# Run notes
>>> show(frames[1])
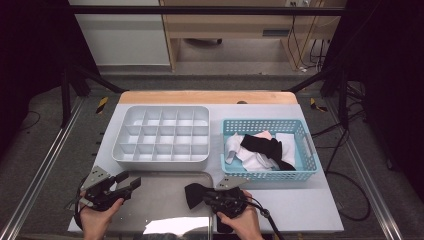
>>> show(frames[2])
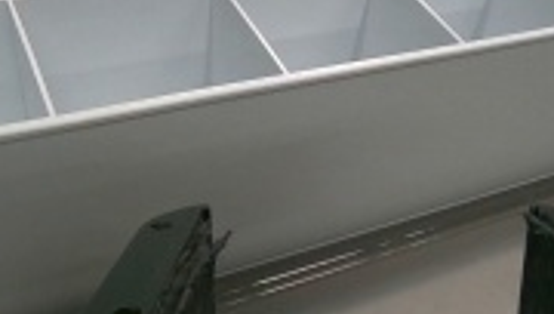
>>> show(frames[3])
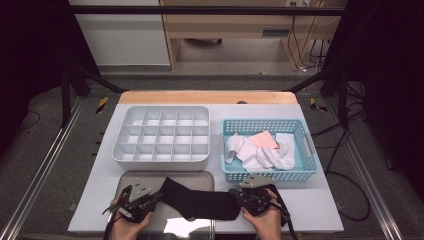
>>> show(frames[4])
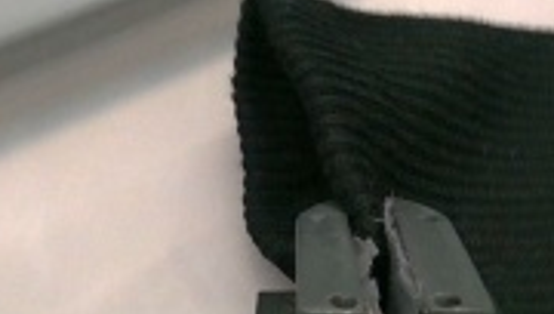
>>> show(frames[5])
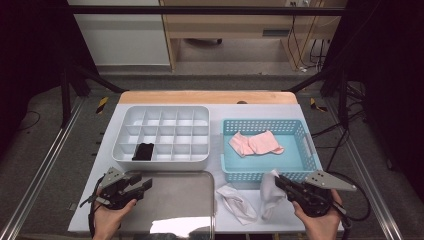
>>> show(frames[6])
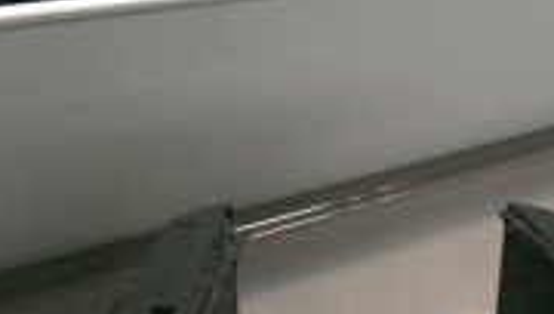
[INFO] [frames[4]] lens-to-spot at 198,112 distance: 0.150m
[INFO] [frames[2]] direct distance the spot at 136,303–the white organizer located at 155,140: 0.072m
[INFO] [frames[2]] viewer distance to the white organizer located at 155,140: 0.141m
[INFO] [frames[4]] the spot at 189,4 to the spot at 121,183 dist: 0.051m
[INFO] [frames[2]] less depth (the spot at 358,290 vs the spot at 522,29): The spot at 358,290
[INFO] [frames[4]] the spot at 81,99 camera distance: 0.152m
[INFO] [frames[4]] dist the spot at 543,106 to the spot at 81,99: 0.100m
